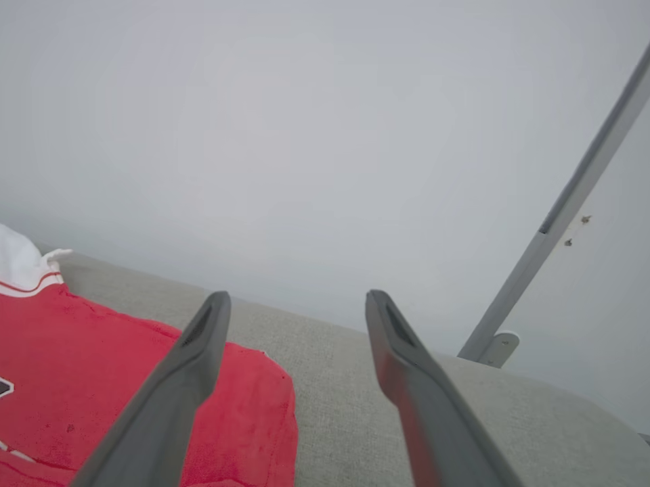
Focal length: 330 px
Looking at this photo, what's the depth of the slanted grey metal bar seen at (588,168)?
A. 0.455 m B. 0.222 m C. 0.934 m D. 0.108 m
A.
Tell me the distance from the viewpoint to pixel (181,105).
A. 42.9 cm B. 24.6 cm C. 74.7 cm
A.
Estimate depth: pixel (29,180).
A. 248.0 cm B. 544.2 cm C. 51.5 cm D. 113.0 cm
C.
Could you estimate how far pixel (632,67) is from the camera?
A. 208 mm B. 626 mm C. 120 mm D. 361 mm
D.
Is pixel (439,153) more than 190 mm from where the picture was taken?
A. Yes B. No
A.
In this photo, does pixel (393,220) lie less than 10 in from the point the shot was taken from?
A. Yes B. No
B.
